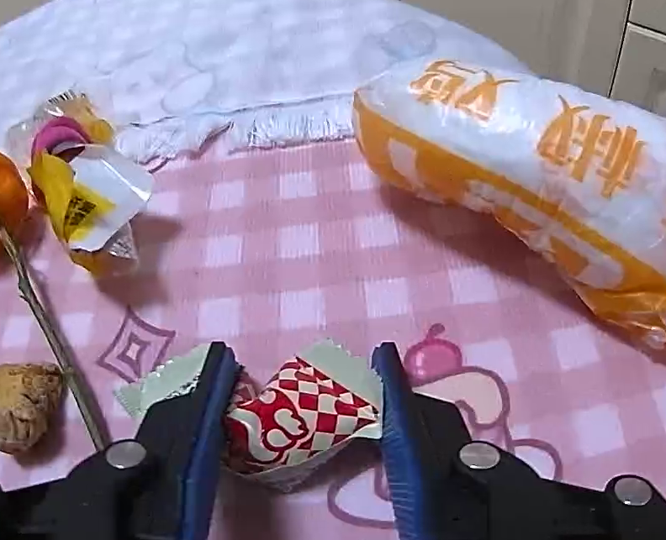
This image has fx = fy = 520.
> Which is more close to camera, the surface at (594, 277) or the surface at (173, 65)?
surface at (594, 277)
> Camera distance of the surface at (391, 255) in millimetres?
152
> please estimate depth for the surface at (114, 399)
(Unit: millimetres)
133
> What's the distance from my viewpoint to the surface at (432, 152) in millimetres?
125
